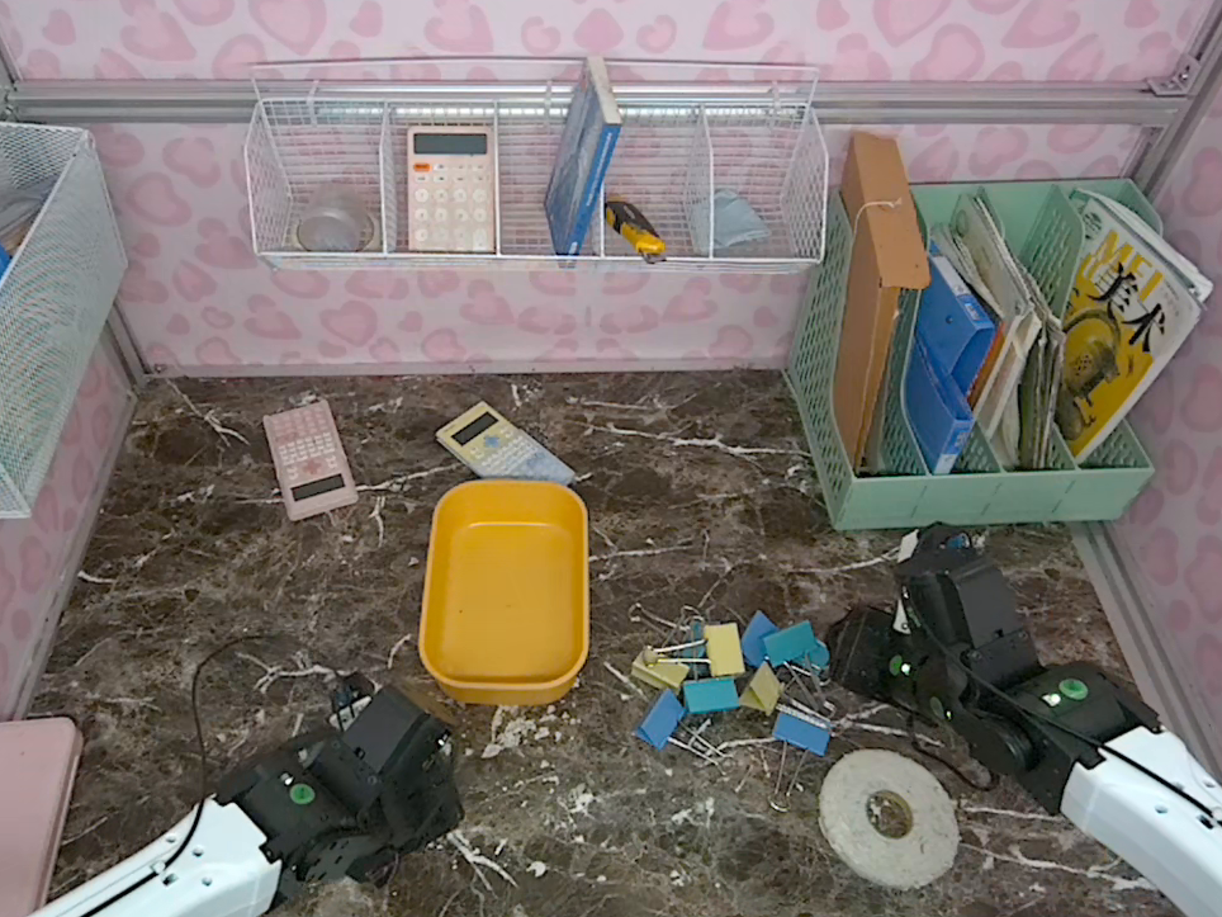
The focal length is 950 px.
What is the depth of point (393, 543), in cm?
107.1
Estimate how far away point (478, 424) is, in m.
1.16
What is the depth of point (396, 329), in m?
1.23
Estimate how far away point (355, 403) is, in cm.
120.4
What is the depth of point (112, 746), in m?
0.92
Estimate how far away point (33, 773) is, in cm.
87.6
